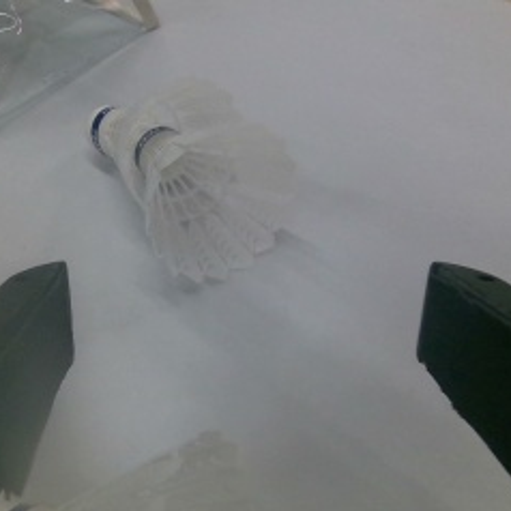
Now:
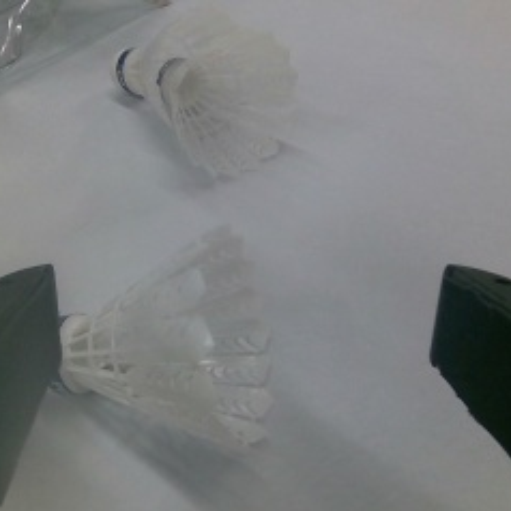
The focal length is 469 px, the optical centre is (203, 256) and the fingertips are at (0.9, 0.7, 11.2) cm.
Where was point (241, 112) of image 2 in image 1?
[233, 192]
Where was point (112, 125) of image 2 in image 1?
[90, 197]
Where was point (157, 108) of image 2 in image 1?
[132, 189]
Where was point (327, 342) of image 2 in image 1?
out of view
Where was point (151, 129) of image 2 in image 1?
[131, 206]
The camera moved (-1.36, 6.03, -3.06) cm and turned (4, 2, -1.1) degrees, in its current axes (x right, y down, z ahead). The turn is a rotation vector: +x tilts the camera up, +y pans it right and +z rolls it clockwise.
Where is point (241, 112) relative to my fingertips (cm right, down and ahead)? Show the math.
Same point in image 1: (233, 192)
Lens distortion: small
Corrected for the turn = (233, 192) rotated by (-4, -2, 1.1) degrees = (217, 226)
Shift in y = 226 - 112 = 114 px
Pixels from centre = 226 - 256 = -30 px
Depth = (focal length * move down - pixels from centre * move ahead) / shift = (469 * 6.03 - (-30) * (-3.06)) / 114 = (2828.07 - 91.8) / 114 = 2736.27 / 114 = 24.0 cm
Right of the camera = (x - centre x) * depth / focal length = (241 - 203) * 24.0 / 469 = 1.9 cm
Down from the camera = (y - centre y) * depth / focal length = (112 - 256) * 24.0 / 469 = -7.4 cm
From the fingertips = (right, down, depth) - fingertips = (1.9, -7.4, 24.0) - (0.9, 0.7, 11.2) = (1.0, -8.1, 12.8) cm
Between the fingers? no
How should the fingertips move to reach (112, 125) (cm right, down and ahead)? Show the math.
Same point in image 1: (90, 197)
Lens distortion: small
Corrected for the turn = (90, 197) rotated by (-4, -2, 1.1) degrees = (74, 227)
Shift in y = 227 - 125 = 102 px
Pixels from centre = 227 - 256 = -29 px
Depth = (focal length * move down - pixels from centre * move ahead) / shift = (469 * 6.03 - (-29) * (-3.06)) / 102 = (2828.07 - 88.74) / 102 = 2739.33 / 102 = 26.9 cm
Right of the camera = (x - centre x) * depth / focal length = (112 - 203) * 26.9 / 469 = -5.2 cm
Down from the camera = (y - centre y) * depth / focal length = (125 - 256) * 26.9 / 469 = -7.5 cm
From the fingertips = (right, down, depth) - fingertips = (-5.2, -7.5, 26.9) - (0.9, 0.7, 11.2) = (-6.1, -8.2, 15.7) cm
Between the fingers? no
